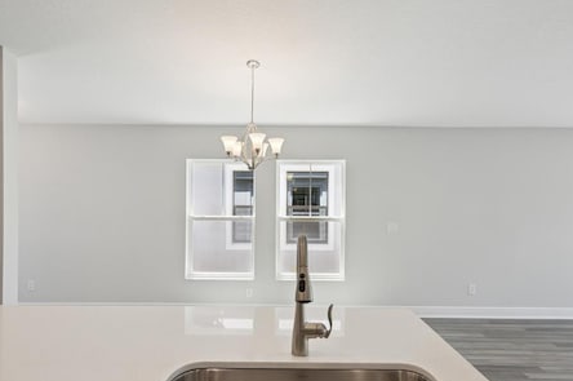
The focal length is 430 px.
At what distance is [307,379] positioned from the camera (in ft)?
3.58

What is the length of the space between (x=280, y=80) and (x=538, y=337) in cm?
379

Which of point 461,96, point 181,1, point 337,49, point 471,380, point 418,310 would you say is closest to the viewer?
point 471,380

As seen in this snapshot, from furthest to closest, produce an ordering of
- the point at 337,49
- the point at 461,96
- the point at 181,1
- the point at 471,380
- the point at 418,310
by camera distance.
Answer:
the point at 418,310 → the point at 461,96 → the point at 337,49 → the point at 181,1 → the point at 471,380

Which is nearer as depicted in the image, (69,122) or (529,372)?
(529,372)

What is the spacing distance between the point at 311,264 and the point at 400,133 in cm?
202

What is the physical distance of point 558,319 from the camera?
5158mm

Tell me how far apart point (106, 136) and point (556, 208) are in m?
5.73

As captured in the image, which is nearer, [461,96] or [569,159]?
[461,96]

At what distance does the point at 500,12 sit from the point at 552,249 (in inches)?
149

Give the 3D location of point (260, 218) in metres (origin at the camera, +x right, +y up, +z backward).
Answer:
(-0.33, -0.36, -5.39)

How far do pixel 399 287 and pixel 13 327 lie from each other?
4593 mm

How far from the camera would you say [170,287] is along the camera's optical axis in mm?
5362

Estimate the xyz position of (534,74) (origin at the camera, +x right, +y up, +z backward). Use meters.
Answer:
(2.14, 1.00, -3.68)

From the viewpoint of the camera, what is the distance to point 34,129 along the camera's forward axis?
5.45 meters

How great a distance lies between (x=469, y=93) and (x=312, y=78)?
5.24ft

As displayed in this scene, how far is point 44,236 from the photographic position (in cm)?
536

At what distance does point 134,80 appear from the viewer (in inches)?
157

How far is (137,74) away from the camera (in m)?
3.83

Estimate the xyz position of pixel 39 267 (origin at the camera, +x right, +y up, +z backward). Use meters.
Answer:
(-3.05, -0.96, -5.34)

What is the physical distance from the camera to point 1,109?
10.9 ft

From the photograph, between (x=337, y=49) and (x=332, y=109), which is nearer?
(x=337, y=49)

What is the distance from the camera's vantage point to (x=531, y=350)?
13.2 ft
